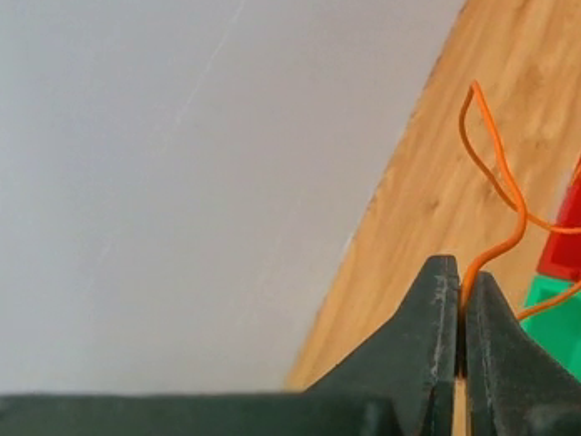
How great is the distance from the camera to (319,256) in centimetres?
76.3

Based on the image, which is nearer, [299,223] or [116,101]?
[116,101]

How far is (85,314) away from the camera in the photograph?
25.03 inches

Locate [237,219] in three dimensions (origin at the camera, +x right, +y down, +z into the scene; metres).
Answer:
(-0.044, 0.001, 0.698)

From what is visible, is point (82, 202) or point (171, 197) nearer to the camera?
point (82, 202)

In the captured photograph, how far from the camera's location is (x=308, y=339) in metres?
0.768

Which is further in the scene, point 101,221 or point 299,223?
point 299,223

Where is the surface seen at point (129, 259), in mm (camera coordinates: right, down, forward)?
(-128, 34, 647)

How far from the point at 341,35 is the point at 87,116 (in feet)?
0.842

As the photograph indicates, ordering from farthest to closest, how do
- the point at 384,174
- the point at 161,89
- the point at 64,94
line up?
the point at 384,174
the point at 161,89
the point at 64,94

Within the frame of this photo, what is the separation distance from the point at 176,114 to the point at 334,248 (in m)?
0.225

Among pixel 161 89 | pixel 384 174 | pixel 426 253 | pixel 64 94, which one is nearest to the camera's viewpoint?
pixel 64 94

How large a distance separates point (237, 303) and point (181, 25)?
258 mm

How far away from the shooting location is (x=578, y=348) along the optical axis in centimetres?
53.7

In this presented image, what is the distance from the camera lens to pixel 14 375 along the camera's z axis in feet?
2.012

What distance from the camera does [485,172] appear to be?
2.240 feet

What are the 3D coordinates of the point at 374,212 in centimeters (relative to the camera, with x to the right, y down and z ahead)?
(9.1, -0.5, 77.4)

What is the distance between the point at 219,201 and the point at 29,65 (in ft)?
0.623

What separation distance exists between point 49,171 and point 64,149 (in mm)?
19

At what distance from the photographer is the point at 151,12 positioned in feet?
2.019

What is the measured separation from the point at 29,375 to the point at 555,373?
590 millimetres

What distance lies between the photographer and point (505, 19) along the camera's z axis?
2.473 feet

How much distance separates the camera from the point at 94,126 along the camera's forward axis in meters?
0.609
